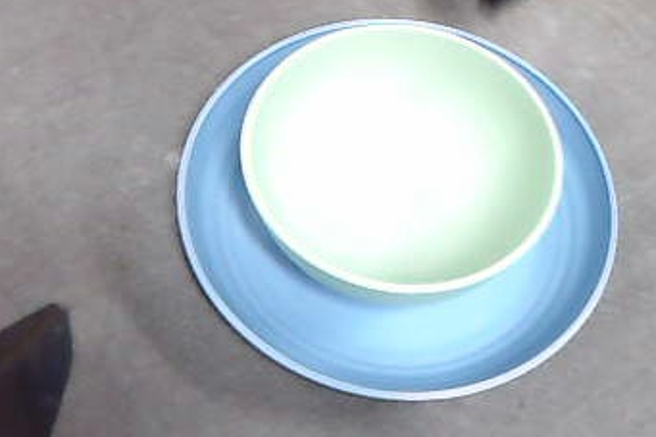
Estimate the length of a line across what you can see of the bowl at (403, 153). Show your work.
Physical span ≈ 14.3 cm
Opposite edges: (241, 159), (562, 159)
Span in pixels = 562 - 241 = 321 px
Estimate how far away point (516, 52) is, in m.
0.489
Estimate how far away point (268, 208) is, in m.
0.385
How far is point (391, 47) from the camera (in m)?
0.429
